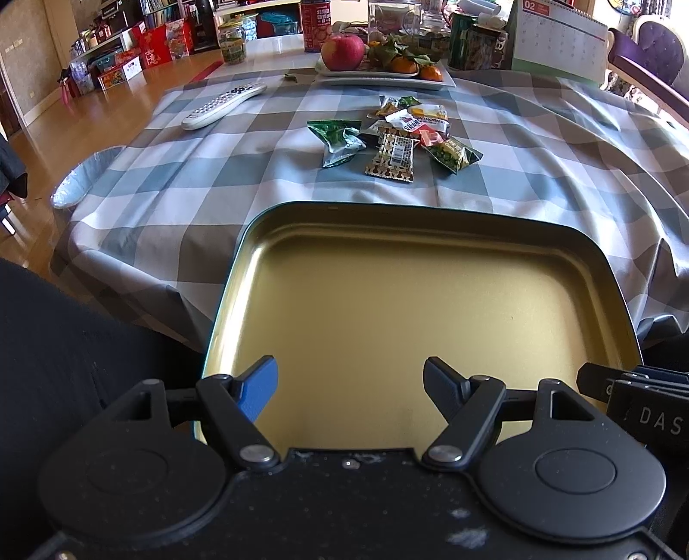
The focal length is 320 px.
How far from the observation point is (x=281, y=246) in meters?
0.266

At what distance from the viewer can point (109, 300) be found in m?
0.298

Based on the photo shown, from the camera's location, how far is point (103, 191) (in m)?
0.364

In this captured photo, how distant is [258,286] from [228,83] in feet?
1.915

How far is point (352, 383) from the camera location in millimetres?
206

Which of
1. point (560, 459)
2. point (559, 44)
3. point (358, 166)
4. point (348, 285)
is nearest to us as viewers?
point (560, 459)

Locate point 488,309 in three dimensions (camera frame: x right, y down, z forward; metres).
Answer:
(0.106, 0.021, 0.237)

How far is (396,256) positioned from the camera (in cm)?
26.4

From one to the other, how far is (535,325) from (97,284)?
455mm

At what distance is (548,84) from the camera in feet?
1.567

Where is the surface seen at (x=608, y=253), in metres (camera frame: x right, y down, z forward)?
(0.287, -0.033, 0.277)

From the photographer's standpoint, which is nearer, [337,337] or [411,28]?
[337,337]

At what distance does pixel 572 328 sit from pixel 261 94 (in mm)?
602

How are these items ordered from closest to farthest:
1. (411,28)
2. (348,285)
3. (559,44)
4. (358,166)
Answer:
(348,285) < (358,166) < (559,44) < (411,28)

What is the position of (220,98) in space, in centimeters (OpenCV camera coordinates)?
(-23.1, -32.1, 45.8)

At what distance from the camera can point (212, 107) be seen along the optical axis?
0.434 metres

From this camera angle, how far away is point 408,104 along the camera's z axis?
1.401 ft

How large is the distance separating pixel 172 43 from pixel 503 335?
3268 millimetres

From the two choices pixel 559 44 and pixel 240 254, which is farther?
pixel 559 44

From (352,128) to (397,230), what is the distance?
175mm

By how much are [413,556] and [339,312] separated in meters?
0.204

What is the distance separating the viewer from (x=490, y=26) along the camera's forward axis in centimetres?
46.0

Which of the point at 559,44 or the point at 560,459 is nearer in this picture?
the point at 560,459
